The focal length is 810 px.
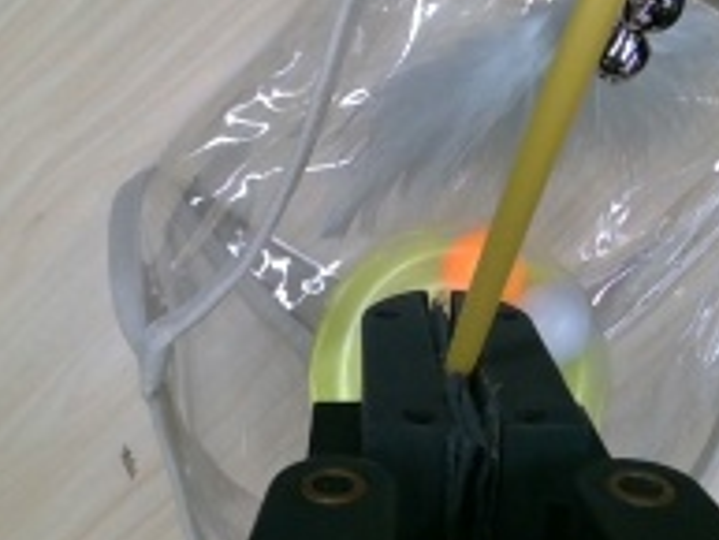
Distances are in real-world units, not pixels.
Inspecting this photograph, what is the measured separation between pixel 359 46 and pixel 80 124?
0.462 ft

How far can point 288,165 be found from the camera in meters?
0.376

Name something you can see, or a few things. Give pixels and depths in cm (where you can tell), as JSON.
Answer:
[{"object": "yellow stick", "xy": [549, 135]}, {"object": "grey feather", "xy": [456, 98], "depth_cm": 37.2}]

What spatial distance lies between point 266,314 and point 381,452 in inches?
11.53

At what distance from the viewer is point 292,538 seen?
66 mm

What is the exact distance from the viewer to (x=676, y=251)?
35.4 centimetres

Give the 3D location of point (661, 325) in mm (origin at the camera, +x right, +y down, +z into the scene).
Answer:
(133, 25, 352)

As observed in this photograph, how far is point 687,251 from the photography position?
35.3cm

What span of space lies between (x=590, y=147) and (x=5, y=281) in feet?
0.936

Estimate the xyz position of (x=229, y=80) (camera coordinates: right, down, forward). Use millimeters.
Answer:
(-61, -89, 385)

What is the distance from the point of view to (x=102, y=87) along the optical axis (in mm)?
396

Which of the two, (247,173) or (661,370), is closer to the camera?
(661,370)

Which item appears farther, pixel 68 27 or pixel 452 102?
pixel 68 27

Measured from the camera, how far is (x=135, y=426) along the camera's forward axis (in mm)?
382

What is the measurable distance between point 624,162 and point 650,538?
12.48 inches

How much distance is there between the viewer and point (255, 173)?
0.380 metres

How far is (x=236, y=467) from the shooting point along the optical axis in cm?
37.4

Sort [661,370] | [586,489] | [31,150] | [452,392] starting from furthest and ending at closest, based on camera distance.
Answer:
[31,150] → [661,370] → [452,392] → [586,489]
